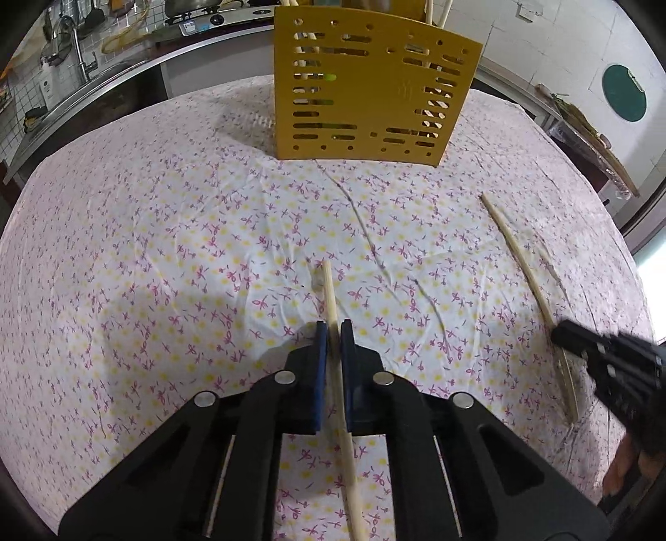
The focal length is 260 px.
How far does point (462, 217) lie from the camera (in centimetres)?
19.1

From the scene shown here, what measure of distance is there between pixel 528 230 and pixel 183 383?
11.71 inches

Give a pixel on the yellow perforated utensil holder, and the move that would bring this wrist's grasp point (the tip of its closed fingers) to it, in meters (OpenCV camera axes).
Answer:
(371, 88), offset (0.028, -0.164, 0.023)

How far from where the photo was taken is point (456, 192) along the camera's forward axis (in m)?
0.206

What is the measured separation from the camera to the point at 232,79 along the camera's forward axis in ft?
2.572

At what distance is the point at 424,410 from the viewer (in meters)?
0.057

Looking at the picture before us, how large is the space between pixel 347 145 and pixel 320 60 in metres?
0.078

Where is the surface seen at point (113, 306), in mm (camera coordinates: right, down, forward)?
(-145, 27, 122)

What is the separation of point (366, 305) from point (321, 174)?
0.365 ft

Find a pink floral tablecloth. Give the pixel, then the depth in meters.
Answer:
(167, 250), 0.148 meters

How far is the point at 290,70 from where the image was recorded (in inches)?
5.37

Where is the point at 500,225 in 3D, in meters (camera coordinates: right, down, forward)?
(0.150, -0.035, 0.193)

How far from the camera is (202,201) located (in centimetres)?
17.0

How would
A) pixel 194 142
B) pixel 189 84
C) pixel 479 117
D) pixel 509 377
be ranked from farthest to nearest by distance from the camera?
pixel 189 84 → pixel 479 117 → pixel 194 142 → pixel 509 377

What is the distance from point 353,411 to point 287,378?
2.2 cm

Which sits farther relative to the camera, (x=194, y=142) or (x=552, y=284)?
(x=194, y=142)

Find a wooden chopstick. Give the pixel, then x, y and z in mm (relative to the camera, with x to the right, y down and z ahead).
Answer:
(331, 287), at (-1, 13, 147)

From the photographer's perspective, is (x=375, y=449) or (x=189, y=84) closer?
(x=375, y=449)

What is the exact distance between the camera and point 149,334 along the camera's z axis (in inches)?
4.74

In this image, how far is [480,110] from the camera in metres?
0.329
